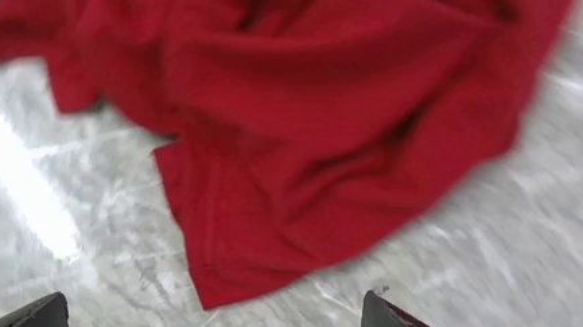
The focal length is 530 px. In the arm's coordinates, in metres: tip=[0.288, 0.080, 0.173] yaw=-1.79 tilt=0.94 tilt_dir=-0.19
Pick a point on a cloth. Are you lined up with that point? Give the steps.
Cloth: at (334, 69)
Going straight down, the gripper lands at: (233, 290)
Error right in the image ≈ 0.050 m
Error up in the image ≈ 0.106 m
Image right, in the arm's axes = (cos(yaw), sin(yaw)) = (cos(-1.79), sin(-1.79)) = (-0.217, -0.976)
Image up, in the arm's axes = (-sin(yaw), cos(yaw)) = (0.976, -0.217)
Move = error right · image right + error up · image up = 0.050 · (-0.217, -0.976) + 0.106 · (0.976, -0.217) = (0.093, -0.072) m
Goal = tip + move = (0.288, 0.080) + (0.093, -0.072) = (0.381, 0.008) m
Distance to move = √(0.093² + (-0.072)²) = 0.118 m
Lined up (within 0.02 m)? 0.118 ≥ 0.02, so no
